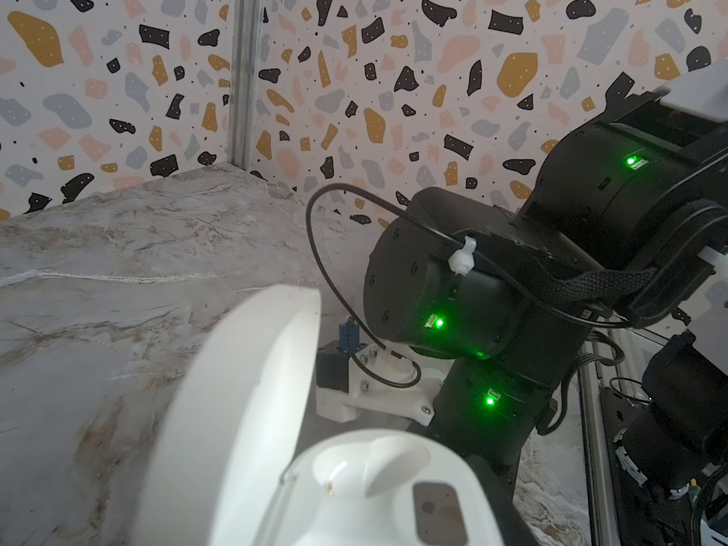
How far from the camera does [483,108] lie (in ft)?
2.066

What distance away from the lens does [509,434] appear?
0.209 metres

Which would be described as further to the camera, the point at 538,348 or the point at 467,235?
the point at 538,348

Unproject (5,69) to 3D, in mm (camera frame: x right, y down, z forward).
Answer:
(-408, -219, 453)

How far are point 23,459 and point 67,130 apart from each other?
16.89 inches

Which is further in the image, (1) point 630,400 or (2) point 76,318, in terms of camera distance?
(1) point 630,400

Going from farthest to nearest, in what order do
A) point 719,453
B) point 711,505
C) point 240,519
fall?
point 711,505 → point 719,453 → point 240,519

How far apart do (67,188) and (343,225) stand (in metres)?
0.406

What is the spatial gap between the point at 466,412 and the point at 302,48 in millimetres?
701

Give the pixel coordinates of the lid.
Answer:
(241, 409)

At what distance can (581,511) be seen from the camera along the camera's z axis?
347 mm

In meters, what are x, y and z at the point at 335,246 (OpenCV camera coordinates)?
(-0.044, -0.039, 0.621)

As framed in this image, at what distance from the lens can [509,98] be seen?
0.609 metres

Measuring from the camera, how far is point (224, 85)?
748 mm

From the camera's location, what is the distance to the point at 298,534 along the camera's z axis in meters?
0.062

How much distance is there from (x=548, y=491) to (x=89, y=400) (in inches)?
16.11

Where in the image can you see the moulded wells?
(342,475)

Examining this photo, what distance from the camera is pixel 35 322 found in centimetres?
37.3

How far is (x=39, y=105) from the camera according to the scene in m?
0.497
